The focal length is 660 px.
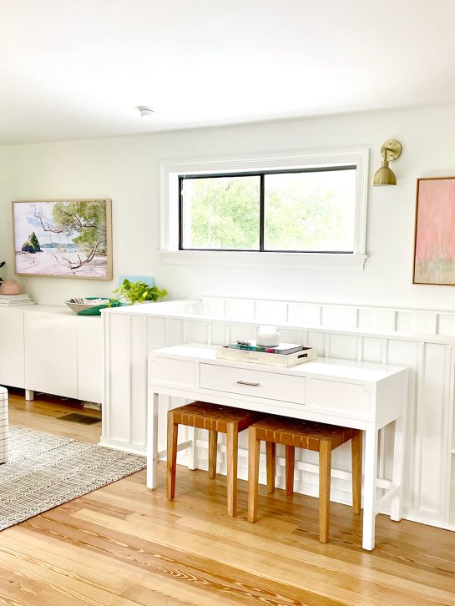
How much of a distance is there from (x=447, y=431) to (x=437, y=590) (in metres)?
0.75

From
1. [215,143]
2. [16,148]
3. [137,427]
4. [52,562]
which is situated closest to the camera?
[52,562]

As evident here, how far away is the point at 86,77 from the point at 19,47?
447 millimetres

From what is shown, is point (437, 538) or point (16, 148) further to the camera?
point (16, 148)

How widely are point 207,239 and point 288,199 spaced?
0.74 metres

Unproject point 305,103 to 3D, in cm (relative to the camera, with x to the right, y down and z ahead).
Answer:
(49, -124, 411)

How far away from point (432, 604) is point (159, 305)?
250cm

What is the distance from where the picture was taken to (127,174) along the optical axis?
209 inches

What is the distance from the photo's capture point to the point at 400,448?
305cm

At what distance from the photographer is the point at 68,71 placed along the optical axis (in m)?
4.13

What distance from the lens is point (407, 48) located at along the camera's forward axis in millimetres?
3257

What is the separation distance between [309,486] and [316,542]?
0.56m

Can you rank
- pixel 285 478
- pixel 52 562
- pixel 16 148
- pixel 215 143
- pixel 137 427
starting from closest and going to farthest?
pixel 52 562 < pixel 285 478 < pixel 137 427 < pixel 215 143 < pixel 16 148

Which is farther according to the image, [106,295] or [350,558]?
[106,295]

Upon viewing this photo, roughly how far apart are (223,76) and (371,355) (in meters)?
1.85

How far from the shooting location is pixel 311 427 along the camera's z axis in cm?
303

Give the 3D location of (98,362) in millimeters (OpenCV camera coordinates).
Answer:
(-968, 447, 4960)

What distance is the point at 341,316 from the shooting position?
14.2ft

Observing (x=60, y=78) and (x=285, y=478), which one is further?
(x=60, y=78)

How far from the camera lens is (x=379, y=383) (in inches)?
109

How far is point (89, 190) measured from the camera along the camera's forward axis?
555cm

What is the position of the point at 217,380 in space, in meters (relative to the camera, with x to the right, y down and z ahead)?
(-0.05, 0.38, 3.21)

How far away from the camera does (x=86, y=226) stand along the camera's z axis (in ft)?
18.3
